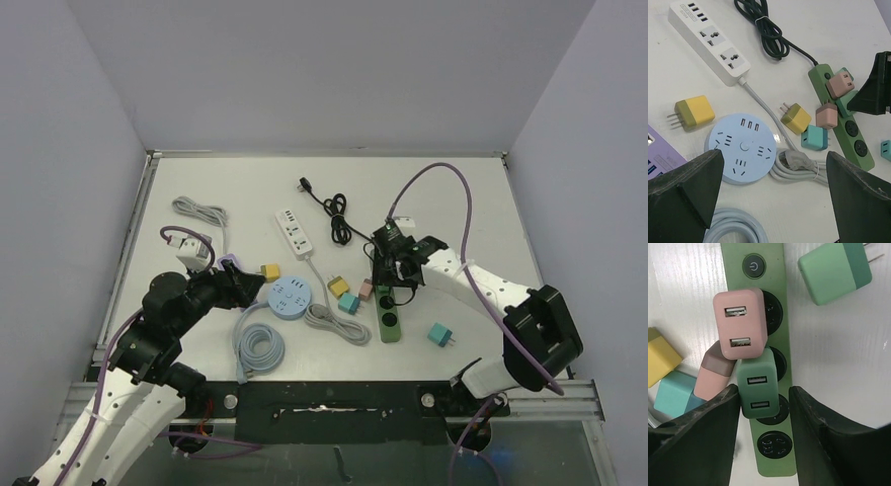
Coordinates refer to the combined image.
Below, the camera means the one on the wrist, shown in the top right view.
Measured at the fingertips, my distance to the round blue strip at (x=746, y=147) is 19 cm.
